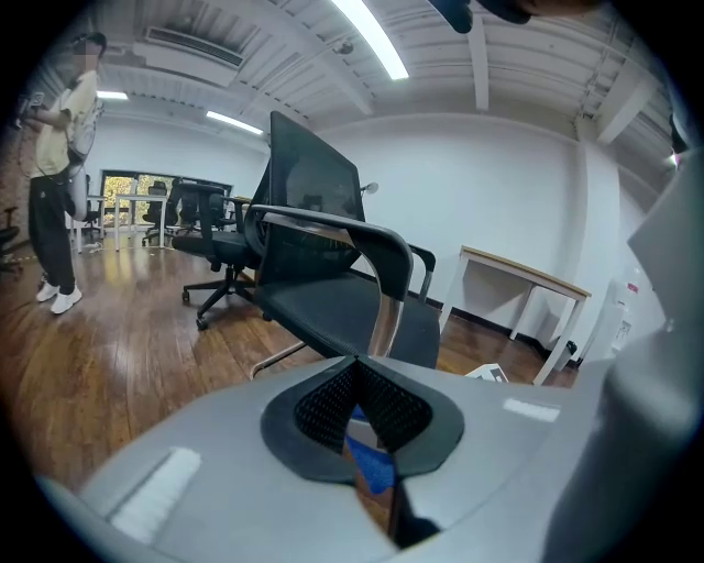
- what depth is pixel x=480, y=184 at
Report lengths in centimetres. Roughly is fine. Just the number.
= 158
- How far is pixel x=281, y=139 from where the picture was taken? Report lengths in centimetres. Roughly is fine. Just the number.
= 37
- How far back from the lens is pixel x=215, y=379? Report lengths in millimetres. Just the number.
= 501
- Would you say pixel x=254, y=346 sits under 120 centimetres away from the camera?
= yes
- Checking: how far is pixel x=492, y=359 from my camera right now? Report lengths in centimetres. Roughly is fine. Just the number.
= 104
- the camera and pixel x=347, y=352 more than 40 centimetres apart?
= no
